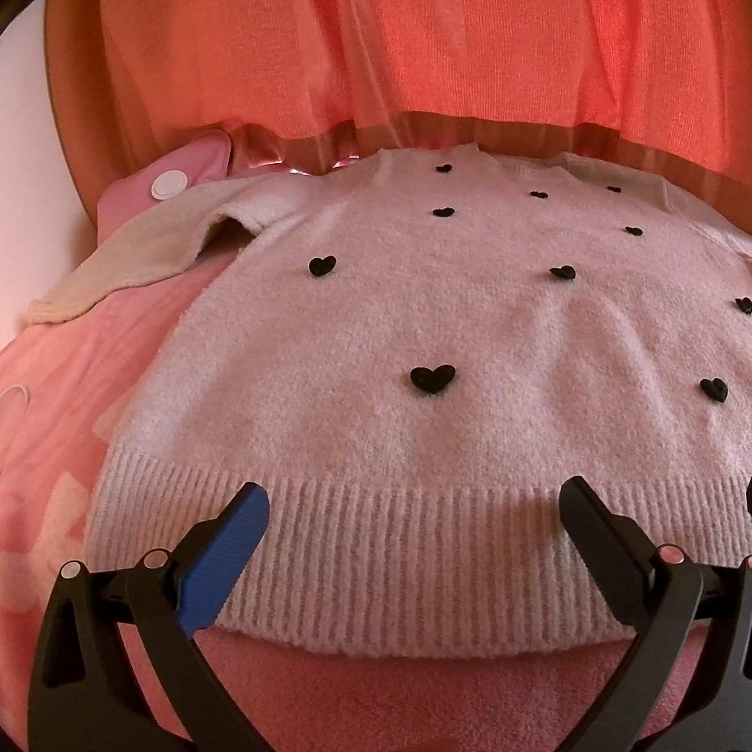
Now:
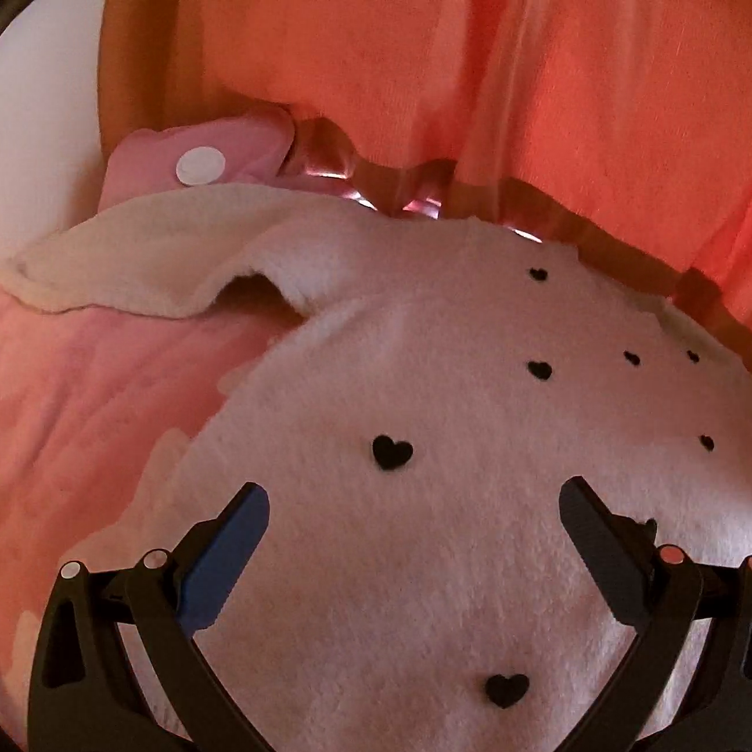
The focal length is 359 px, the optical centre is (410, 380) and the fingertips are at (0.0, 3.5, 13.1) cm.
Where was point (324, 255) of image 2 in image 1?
[270, 199]
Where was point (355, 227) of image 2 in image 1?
[293, 185]
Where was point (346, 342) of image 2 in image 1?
[292, 236]
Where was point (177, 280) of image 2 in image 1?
[172, 255]
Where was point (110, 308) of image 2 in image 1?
[126, 287]
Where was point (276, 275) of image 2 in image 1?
[236, 213]
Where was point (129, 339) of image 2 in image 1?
[145, 297]
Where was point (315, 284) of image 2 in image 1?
[265, 216]
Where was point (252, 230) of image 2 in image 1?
[216, 205]
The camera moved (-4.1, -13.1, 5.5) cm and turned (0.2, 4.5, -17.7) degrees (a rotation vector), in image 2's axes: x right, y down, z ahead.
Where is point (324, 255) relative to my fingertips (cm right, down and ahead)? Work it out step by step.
Same point in image 1: (270, 199)
Lens distortion: too large to triangulate
Depth ≈ 26.5 cm
Right of the camera ≈ -6.7 cm
Down from the camera ≈ -9.9 cm
From the fingertips = (right, down, depth) − fingertips = (-6.7, -9.9, 26.5) − (0.0, 3.5, 13.1) = (-6.7, -13.4, 13.4) cm
Is that point where the fingertips would close? no
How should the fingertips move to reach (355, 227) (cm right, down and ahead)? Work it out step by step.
Same point in image 1: (293, 185)
Lens distortion: too large to triangulate
Depth ≈ 32.0 cm
Right of the camera ≈ -5.3 cm
Down from the camera ≈ -14.7 cm
From the fingertips = (right, down, depth) − fingertips = (-5.3, -14.7, 32.0) − (0.0, 3.5, 13.1) = (-5.3, -18.2, 18.9) cm
Is that point where the fingertips would close? no
